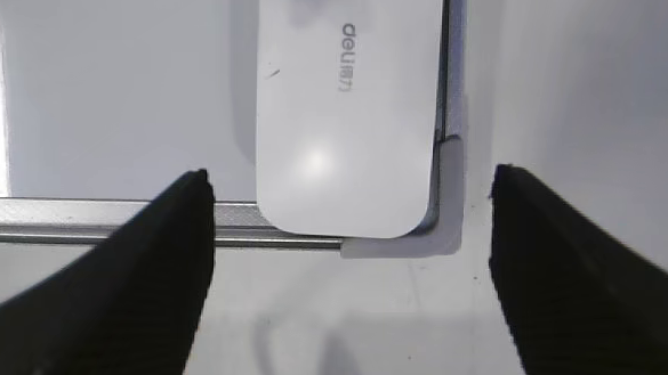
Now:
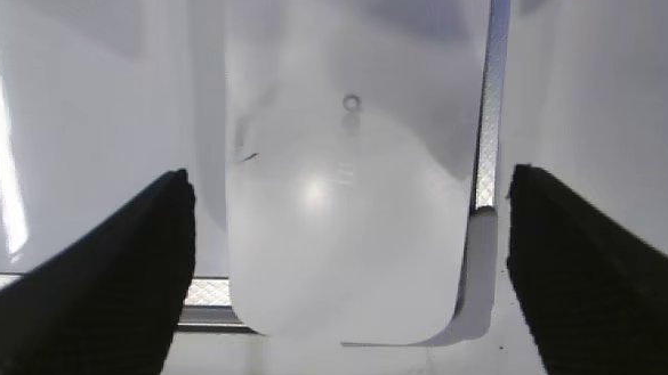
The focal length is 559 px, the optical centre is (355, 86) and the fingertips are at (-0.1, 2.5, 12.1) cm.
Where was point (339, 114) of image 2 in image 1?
[339, 38]
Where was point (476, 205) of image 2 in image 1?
[446, 133]
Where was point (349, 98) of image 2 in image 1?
[347, 26]
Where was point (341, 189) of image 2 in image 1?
[341, 98]
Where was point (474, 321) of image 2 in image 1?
[448, 235]
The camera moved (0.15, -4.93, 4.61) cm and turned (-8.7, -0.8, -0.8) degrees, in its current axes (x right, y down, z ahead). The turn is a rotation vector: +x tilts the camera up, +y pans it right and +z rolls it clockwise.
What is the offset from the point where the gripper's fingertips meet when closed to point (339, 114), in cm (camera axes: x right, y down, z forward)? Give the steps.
Same point in image 1: (339, 38)
Lens distortion: small
With the camera's turn undone = (339, 38) rotated by (8.7, 0.8, 0.8) degrees = (348, -49)
Shift in y = -49 - 114 = -163 px
Pixels from centre = -49 - 86 = -135 px
Depth = (focal length * move down - pixels from centre * move ahead) / shift = (559 * (-4.93) - (-135) * 4.61) / (-163) = (-2755.87 - (-622.35)) / (-163) = -2133.52 / (-163) = 13.1 cm
Right of the camera = (x - centre x) * depth / focal length = (339 - 355) * 13.1 / 559 = -0.4 cm
Down from the camera = (y - centre y) * depth / focal length = (114 - 86) * 13.1 / 559 = 0.7 cm
From the fingertips = (right, down, depth) - fingertips = (-0.4, 0.7, 13.1) - (-0.1, 2.5, 12.1) = (-0.3, -1.8, 1.0) cm
Would closing now pinch that exact spot? no
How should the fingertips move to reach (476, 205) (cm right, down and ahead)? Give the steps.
Same point in image 1: (446, 133)
Lens distortion: small
With the camera's turn undone = (446, 133) rotated by (8.7, 0.8, 0.8) degrees = (454, 49)
Shift in y = 49 - 205 = -156 px
Pixels from centre = 49 - 86 = -37 px
Depth = (focal length * move down - pixels from centre * move ahead) / shift = (559 * (-4.93) - (-37) * 4.61) / (-156) = (-2755.87 - (-170.57)) / (-156) = -2585.3 / (-156) = 16.6 cm
Right of the camera = (x - centre x) * depth / focal length = (476 - 355) * 16.6 / 559 = 3.6 cm
Down from the camera = (y - centre y) * depth / focal length = (205 - 86) * 16.6 / 559 = 3.5 cm
From the fingertips = (right, down, depth) - fingertips = (3.6, 3.5, 16.6) - (-0.1, 2.5, 12.1) = (3.7, 1.0, 4.5) cm
Would closing now pinch that exact spot? no
